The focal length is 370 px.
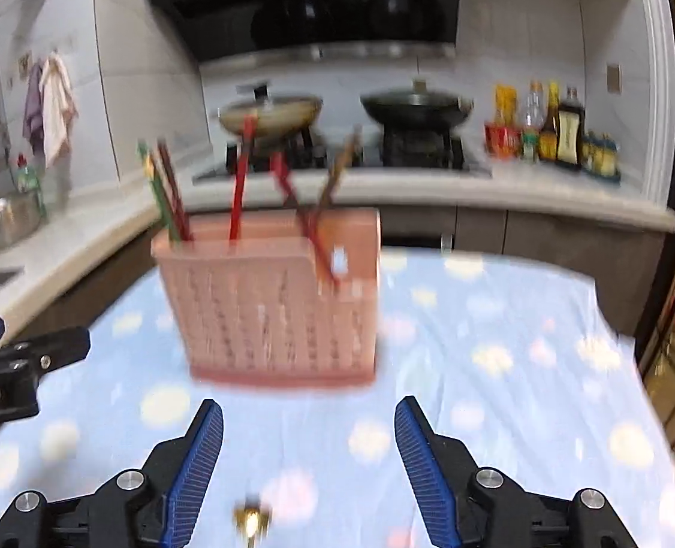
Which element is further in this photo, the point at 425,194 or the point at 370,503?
the point at 425,194

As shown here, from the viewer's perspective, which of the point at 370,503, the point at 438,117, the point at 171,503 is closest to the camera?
the point at 171,503

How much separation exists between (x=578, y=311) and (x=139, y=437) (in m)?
0.54

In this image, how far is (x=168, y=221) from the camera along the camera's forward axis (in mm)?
309

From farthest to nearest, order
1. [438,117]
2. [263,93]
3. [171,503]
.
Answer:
[263,93], [438,117], [171,503]

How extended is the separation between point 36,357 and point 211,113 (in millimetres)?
1383

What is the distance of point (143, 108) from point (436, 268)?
918mm

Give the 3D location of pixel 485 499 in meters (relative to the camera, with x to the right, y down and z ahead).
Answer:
(0.034, 0.048, 0.066)

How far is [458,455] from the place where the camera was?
0.272 feet

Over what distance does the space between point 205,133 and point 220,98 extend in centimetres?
15.1

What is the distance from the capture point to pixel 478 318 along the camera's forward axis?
1.380 feet

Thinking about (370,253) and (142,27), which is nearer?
(370,253)

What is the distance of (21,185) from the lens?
2.575ft

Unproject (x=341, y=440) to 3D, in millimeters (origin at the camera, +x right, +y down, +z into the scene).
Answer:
(5, 134, 279)

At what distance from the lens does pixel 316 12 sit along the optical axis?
96.6 cm

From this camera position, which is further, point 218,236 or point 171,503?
point 218,236

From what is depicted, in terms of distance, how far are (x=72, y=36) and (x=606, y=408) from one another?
1259mm

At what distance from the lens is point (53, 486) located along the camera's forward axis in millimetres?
212

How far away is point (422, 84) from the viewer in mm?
892

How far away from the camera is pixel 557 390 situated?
309mm

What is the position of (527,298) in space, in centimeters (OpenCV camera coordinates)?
(25.8, 2.7, 45.6)

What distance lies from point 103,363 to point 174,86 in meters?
1.04

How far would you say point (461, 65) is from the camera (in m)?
1.11
